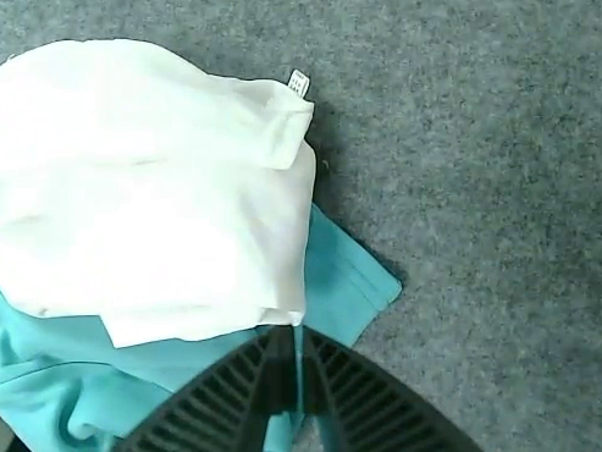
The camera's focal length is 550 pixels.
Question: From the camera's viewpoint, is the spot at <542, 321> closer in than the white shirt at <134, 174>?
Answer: no

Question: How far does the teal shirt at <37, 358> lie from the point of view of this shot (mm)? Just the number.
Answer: 239

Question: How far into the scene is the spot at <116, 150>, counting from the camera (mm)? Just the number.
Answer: 220

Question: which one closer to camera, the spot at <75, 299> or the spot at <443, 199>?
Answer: spot at <75, 299>

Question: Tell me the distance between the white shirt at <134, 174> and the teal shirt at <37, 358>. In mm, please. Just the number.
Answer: 93

